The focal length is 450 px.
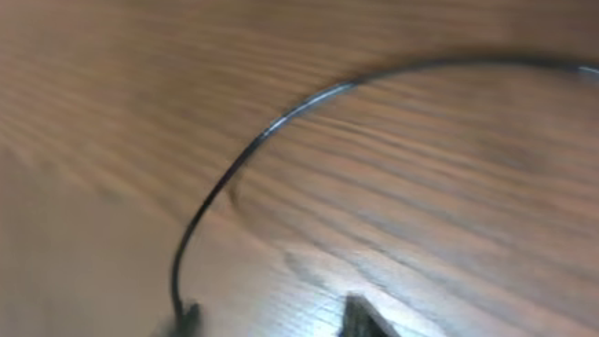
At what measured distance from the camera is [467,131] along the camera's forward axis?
22.3 centimetres

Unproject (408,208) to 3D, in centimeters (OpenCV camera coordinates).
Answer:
(5.5, 2.1, 23.4)

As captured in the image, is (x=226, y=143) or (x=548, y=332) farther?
(x=226, y=143)

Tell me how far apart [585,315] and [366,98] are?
0.466 ft

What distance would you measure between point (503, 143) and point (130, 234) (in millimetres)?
250

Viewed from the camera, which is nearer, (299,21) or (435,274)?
(435,274)

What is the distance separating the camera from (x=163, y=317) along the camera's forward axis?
1.000 ft

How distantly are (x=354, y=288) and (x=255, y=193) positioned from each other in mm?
82

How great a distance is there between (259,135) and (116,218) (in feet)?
0.45

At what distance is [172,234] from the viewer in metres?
0.30

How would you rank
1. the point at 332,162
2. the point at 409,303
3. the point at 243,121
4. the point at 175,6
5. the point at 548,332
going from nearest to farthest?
the point at 548,332
the point at 409,303
the point at 332,162
the point at 243,121
the point at 175,6

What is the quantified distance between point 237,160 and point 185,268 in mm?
85

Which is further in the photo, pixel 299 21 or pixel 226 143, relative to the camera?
pixel 226 143

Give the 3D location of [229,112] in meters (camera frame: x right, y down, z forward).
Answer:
(-0.045, -0.036, 0.284)

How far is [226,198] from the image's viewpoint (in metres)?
0.28

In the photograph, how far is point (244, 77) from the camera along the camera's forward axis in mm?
280

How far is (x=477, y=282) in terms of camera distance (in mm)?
219

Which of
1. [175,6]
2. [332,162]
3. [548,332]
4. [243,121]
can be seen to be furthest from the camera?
[175,6]

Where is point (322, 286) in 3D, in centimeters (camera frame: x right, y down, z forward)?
(1.3, 6.7, 25.3)

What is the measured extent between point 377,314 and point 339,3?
0.17 metres

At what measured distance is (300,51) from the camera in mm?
263

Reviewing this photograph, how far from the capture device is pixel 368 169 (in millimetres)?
244

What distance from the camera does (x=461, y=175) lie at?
22.4 centimetres
